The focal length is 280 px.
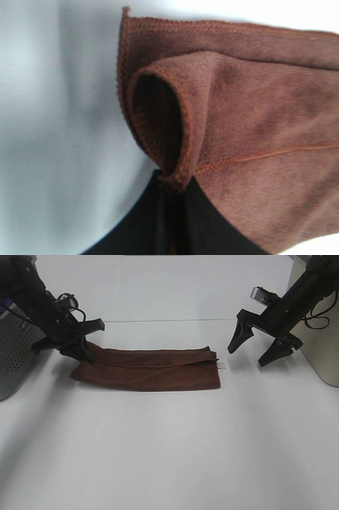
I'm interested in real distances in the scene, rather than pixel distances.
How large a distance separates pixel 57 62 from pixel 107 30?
0.028 metres

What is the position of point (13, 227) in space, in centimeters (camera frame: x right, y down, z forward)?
(-8.2, 5.2, 14.9)

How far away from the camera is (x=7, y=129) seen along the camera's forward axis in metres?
0.133

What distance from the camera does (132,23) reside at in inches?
5.20

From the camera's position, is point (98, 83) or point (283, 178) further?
point (283, 178)

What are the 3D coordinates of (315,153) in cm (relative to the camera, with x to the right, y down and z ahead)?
(11.0, 1.9, 20.9)

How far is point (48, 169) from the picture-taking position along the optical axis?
14.6 centimetres

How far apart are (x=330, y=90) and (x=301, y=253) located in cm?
14.0

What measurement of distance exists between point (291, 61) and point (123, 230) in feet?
0.499

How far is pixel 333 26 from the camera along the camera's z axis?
0.184 metres

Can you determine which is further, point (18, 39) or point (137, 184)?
point (137, 184)

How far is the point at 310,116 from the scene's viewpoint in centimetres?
19.2

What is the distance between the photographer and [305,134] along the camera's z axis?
19.8 centimetres

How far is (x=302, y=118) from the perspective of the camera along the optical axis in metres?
0.190

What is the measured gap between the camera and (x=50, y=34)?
128mm

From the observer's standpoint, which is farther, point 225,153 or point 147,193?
point 225,153

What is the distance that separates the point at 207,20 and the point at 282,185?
128 millimetres

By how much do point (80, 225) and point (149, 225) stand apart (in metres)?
0.100

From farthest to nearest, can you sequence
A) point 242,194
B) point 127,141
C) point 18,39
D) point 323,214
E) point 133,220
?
point 323,214
point 242,194
point 127,141
point 18,39
point 133,220

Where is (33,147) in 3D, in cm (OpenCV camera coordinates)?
(-6.8, 1.0, 14.0)

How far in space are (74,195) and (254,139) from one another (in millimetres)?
114

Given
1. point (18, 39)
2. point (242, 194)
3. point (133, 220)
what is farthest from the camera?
point (242, 194)

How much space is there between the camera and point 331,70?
18.7 cm
